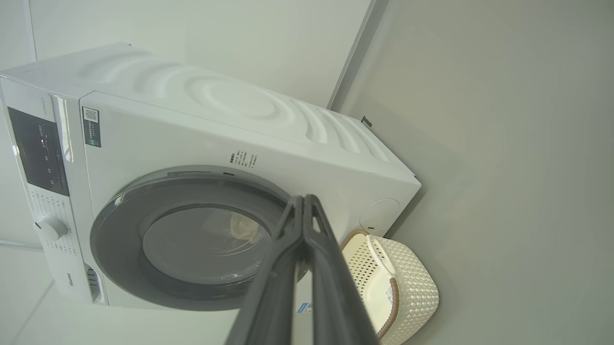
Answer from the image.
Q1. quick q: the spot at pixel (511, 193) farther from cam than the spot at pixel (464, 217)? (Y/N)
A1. N

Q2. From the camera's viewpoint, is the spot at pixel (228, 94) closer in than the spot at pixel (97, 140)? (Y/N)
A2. N

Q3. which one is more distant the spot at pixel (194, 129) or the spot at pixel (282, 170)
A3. the spot at pixel (282, 170)

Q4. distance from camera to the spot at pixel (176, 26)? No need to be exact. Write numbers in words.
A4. eight hundred twenty millimetres

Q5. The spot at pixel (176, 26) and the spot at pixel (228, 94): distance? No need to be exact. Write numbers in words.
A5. five hundred nine millimetres

